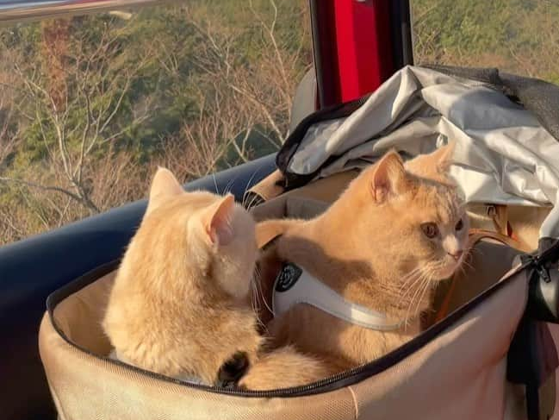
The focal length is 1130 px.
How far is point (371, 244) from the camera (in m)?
1.157
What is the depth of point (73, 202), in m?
1.680
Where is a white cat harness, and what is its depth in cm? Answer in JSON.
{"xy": [321, 298], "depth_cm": 112.0}
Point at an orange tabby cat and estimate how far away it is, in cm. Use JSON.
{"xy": [371, 258], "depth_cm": 115.4}
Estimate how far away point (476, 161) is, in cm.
144.5
